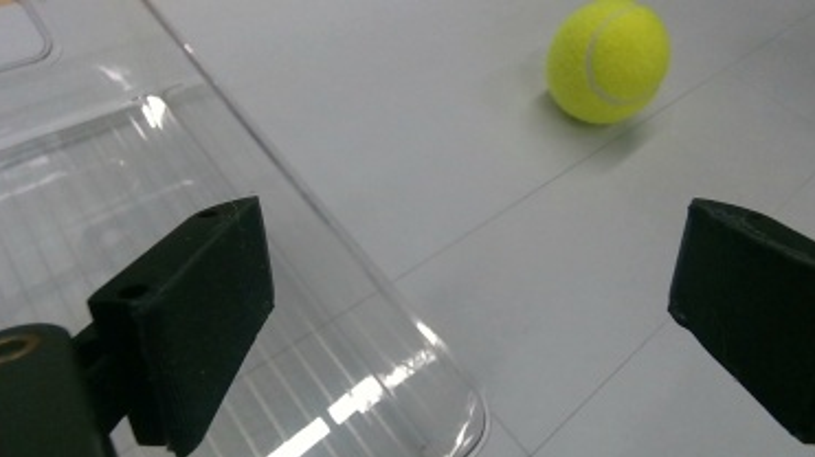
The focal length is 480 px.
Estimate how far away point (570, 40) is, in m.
0.255
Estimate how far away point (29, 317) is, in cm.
18.3
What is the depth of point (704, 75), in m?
0.338
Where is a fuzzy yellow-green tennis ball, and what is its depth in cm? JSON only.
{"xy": [611, 51], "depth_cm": 24.3}
